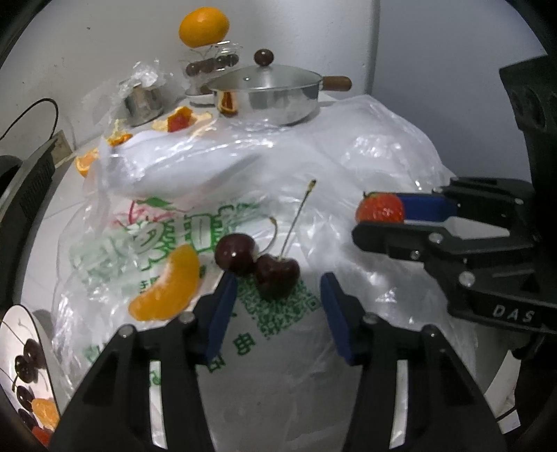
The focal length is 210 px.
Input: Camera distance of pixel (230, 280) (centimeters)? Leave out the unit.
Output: 10.8
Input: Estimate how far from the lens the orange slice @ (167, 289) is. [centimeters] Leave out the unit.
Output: 11.1
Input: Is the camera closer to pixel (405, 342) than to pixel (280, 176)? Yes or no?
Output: Yes
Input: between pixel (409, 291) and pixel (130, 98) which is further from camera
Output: pixel (130, 98)
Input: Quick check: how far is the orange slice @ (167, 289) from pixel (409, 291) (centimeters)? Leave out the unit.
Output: 16.0
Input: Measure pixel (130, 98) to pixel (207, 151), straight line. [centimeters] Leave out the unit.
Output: 36.2
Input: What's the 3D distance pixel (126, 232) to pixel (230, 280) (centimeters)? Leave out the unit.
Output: 9.4
